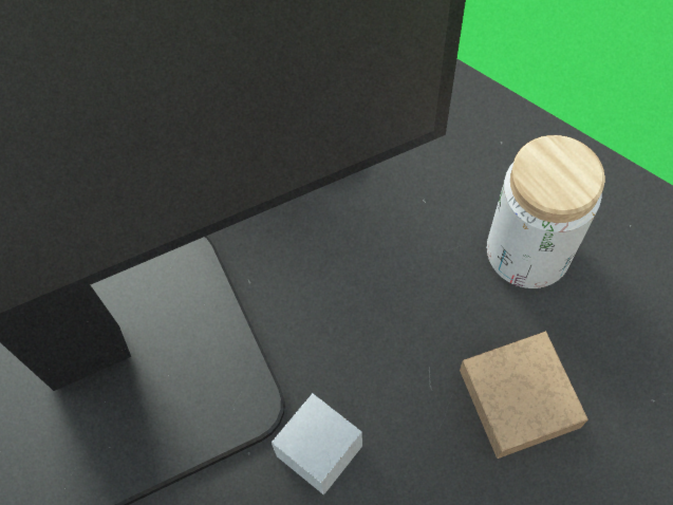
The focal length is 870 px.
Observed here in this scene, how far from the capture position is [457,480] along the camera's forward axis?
0.566 metres

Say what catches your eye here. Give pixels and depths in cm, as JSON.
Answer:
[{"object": "cube", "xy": [318, 443], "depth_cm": 53.9}, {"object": "box", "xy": [522, 394], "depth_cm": 56.6}, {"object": "jar", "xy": [544, 210], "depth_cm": 52.3}]

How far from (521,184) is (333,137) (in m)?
0.136

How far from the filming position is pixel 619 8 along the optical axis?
1869mm

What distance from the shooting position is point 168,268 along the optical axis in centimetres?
62.7

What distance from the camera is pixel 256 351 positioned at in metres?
0.598

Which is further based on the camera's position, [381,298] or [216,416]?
[381,298]

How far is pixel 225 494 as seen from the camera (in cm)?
56.7

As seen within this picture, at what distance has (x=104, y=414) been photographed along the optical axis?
1.911 feet

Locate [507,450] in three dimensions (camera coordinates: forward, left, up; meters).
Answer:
(0.556, -0.110, -0.127)

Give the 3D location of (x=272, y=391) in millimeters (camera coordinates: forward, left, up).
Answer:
(586, 43, -93)

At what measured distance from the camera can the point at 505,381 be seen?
570mm

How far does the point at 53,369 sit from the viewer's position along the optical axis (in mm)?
563

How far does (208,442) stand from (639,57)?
1529 millimetres

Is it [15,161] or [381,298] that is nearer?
[15,161]

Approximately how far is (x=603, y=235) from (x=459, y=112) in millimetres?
150

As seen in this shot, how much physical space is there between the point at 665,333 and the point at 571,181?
15.3 cm
